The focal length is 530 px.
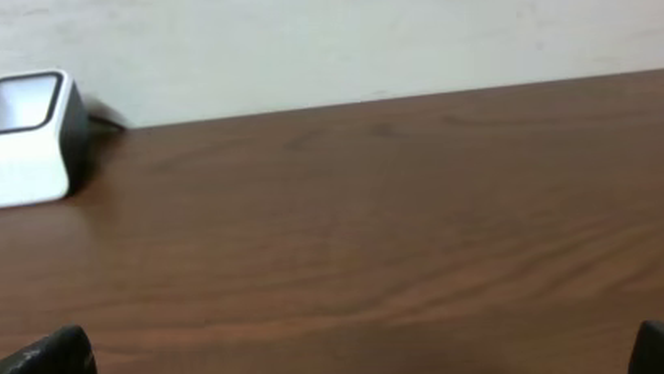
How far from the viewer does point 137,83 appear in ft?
1.891

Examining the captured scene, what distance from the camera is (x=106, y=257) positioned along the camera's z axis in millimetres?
405

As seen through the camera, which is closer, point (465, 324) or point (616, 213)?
point (465, 324)

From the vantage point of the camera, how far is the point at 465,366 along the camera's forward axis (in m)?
0.286

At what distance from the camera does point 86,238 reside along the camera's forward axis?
42.8cm

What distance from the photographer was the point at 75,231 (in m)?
0.439

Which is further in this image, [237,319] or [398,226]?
[398,226]

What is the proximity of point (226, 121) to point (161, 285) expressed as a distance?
0.865 ft

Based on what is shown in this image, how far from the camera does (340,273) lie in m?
0.361

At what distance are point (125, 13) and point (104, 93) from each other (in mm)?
93

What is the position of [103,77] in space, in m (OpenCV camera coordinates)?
(-0.243, -0.117, 0.570)

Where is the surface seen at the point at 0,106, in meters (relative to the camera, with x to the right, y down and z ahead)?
(-0.300, -0.073, 0.489)

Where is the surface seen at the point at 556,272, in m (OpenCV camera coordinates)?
(0.148, 0.056, 0.340)

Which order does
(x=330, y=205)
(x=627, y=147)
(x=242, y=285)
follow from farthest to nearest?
1. (x=627, y=147)
2. (x=330, y=205)
3. (x=242, y=285)

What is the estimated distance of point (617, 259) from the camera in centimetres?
34.4

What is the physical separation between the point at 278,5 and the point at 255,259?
0.934 feet

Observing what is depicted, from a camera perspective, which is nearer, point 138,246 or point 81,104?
point 138,246

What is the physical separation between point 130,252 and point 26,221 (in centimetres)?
12.2

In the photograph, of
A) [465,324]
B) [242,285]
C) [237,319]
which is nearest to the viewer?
[465,324]

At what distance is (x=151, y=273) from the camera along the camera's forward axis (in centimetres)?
38.2

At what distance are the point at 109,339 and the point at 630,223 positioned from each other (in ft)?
1.198

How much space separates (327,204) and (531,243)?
0.532 ft

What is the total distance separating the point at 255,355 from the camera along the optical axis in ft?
1.015
